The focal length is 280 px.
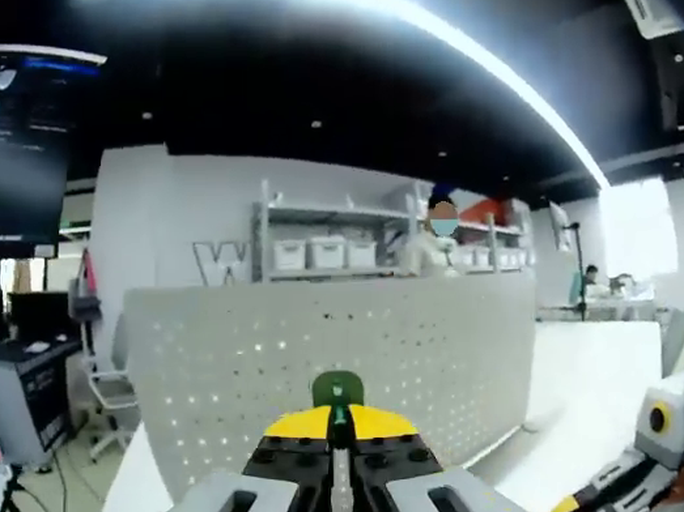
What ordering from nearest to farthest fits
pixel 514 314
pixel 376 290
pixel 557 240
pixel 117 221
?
pixel 376 290 < pixel 514 314 < pixel 557 240 < pixel 117 221

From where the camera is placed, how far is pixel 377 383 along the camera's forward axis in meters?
0.315

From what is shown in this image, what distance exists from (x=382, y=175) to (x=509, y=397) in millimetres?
3352

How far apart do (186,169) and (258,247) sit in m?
1.179

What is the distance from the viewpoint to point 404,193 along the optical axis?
3.096 metres

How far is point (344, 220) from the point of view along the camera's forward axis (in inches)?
111.93

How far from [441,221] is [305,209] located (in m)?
1.185

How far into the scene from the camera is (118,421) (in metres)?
1.132

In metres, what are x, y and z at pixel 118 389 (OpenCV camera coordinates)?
(-1.500, 0.863, 1.242)

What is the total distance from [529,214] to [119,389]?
6.447m

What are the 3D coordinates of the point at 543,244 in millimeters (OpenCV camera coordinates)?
(3921, -295, 4384)

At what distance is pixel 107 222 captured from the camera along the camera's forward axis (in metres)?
1.956

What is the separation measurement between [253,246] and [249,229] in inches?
7.34

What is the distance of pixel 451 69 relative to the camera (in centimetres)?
185.7

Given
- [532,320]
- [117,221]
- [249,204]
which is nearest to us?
[532,320]

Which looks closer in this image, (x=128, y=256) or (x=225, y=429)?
(x=225, y=429)

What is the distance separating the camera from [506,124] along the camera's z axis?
2.531 metres

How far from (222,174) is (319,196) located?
1107 mm

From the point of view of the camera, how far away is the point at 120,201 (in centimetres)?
205.4

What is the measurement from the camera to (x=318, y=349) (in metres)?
0.290

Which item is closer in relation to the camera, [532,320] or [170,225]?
[532,320]

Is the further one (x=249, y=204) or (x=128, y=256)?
(x=249, y=204)

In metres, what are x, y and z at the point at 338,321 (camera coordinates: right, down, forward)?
(-0.004, 0.073, 0.304)
